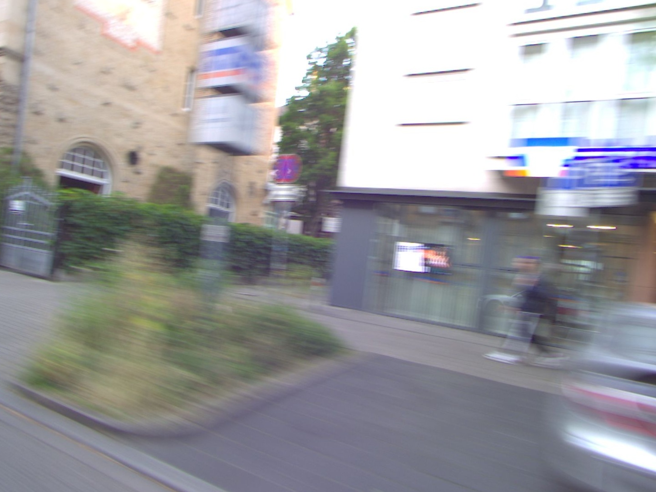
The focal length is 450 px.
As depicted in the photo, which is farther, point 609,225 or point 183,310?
point 609,225

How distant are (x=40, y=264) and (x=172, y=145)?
754 cm

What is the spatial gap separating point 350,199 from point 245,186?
8863 mm

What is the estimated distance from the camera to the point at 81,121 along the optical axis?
1342 centimetres

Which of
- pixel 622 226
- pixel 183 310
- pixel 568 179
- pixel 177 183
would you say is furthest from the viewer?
pixel 177 183

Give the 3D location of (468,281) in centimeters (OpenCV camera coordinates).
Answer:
(340, 83, 1094)

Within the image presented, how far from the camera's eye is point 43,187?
12.2 meters

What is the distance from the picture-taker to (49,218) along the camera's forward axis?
1020 cm

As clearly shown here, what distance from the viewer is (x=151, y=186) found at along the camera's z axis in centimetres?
1588

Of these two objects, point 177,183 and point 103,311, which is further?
point 177,183

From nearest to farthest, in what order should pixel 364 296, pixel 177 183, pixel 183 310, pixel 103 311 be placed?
pixel 103 311
pixel 183 310
pixel 364 296
pixel 177 183

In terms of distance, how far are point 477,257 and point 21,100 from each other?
12378mm

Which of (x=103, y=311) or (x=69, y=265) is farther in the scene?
(x=69, y=265)

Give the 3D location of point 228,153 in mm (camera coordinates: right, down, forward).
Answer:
(-1300, -1152, 5835)

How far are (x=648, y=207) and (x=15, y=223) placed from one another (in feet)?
47.6

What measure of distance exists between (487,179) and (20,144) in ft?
39.7

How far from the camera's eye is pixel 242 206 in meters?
19.7

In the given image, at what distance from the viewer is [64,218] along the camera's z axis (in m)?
10.1

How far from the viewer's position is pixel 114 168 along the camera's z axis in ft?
47.9

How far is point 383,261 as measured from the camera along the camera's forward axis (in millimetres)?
14724

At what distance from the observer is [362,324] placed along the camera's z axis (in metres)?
9.67

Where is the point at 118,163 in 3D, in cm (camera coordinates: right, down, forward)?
(-692, -260, 1465)

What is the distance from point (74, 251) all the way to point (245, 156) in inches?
254
